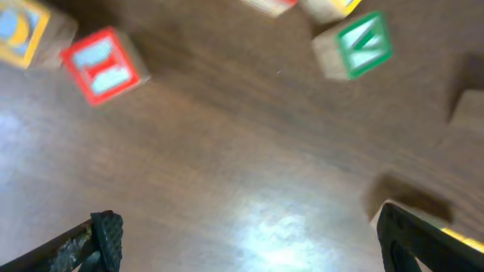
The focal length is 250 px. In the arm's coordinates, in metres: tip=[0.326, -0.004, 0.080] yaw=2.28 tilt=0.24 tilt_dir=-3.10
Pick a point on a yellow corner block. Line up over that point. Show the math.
Yellow corner block: pixel (24, 14)
Spot straight below the gripper: (222, 149)
Error right in the picture: about -0.096 m
Error up in the picture: about 0.081 m
Picture right, in the arm's axes = (cos(yaw), sin(yaw)) = (cos(2.28), sin(2.28)) = (-0.651, 0.759)
Picture up, in the arm's axes = (-sin(yaw), cos(yaw)) = (-0.759, -0.651)
Move = error right * picture right + error up * picture up = -0.096 * (-0.651, 0.759) + 0.081 * (-0.759, -0.651) = (0.001, -0.126) m
Goal = tip + move = (0.326, -0.004) + (0.001, -0.126) = (0.327, -0.130) m
Distance to move = sqrt(0.001^2 + (-0.126)^2) = 0.126 m
Lined up already (within 0.02 m)? 0.126 >= 0.02, so no
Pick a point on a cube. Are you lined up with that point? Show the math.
Cube: pixel (38, 29)
Spot straight below the gripper: (222, 149)
Error right in the picture: about -0.092 m
Error up in the picture: about 0.075 m
Picture right, in the arm's axes = (cos(yaw), sin(yaw)) = (cos(2.28), sin(2.28)) = (-0.651, 0.759)
Picture up, in the arm's axes = (-sin(yaw), cos(yaw)) = (-0.759, -0.651)
Move = error right * picture right + error up * picture up = -0.092 * (-0.651, 0.759) + 0.075 * (-0.759, -0.651) = (0.003, -0.119) m
Goal = tip + move = (0.326, -0.004) + (0.003, -0.119) = (0.329, -0.123) m
Distance to move = sqrt(0.003^2 + (-0.119)^2) = 0.119 m
Lined up (within 0.02 m)? 0.119 >= 0.02, so no
